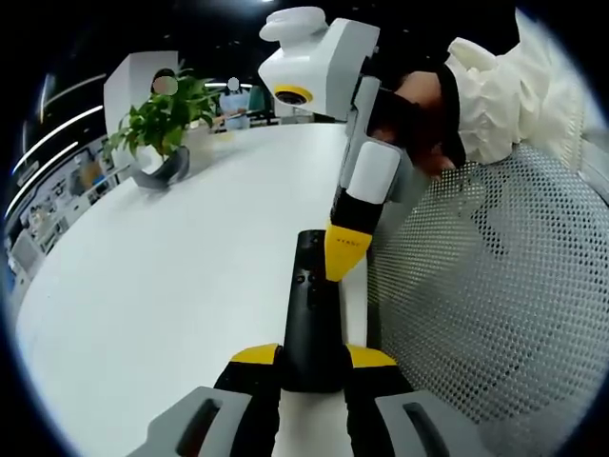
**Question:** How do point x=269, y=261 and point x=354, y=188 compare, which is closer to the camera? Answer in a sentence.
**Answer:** In the depth comparison of point x=269, y=261 and point x=354, y=188, the closer one is point x=354, y=188.

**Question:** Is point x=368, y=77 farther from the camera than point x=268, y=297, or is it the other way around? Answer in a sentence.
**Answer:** Depth comparison of point x=368, y=77 and point x=268, y=297: the farther is point x=268, y=297.

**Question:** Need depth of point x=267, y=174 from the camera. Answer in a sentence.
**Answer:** Seen from the camera, point x=267, y=174 lies at a depth of 382 mm.

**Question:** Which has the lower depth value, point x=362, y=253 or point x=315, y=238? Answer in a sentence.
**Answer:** Between point x=362, y=253 and point x=315, y=238, the one closer to the camera is point x=362, y=253.

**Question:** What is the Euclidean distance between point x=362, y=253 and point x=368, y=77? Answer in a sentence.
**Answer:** Going straight from point x=362, y=253 to point x=368, y=77 covers 92 mm.

